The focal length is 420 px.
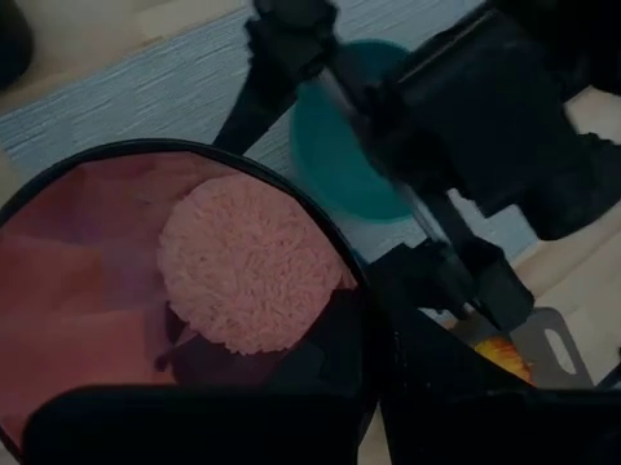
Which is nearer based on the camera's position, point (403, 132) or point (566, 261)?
point (403, 132)

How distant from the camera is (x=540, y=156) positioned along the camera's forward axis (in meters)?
0.147

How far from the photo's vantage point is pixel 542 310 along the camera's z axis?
424 mm

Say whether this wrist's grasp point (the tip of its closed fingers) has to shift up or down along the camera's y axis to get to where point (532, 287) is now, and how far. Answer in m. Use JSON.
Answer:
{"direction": "down", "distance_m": 0.045}

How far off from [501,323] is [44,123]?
350mm

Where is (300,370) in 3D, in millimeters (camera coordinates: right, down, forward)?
(-1, 21, 63)

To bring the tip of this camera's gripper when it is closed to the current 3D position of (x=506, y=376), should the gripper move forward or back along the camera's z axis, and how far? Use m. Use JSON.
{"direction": "back", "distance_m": 0.048}

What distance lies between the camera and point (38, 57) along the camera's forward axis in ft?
1.087

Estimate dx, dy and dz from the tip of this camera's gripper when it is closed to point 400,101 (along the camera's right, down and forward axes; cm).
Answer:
(1.8, -7.0, 4.8)

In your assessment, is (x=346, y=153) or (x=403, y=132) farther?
(x=346, y=153)

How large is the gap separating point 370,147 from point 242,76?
0.787 feet

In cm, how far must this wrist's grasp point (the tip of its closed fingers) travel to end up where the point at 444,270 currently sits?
8.2

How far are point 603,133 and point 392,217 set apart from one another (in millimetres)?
355

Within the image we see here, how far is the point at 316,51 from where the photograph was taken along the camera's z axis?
0.162m

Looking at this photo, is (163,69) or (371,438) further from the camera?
(371,438)

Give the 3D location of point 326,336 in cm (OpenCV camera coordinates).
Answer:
(0.3, 1.9, 7.5)

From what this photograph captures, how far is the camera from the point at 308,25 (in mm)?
156

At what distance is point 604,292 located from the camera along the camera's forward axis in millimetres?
513

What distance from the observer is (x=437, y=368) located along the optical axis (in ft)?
0.207

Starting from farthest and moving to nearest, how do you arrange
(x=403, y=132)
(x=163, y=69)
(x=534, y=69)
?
(x=163, y=69)
(x=403, y=132)
(x=534, y=69)

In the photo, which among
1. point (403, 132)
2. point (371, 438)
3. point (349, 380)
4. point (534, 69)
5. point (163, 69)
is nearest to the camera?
point (349, 380)

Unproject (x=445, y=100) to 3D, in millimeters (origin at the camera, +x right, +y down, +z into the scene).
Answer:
(49, -48, 150)

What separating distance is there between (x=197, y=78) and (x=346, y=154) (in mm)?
146

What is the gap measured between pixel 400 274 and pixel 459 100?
0.081 meters

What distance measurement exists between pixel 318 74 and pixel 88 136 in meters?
0.248

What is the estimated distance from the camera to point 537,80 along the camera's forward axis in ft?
0.460

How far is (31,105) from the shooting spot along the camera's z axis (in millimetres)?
330
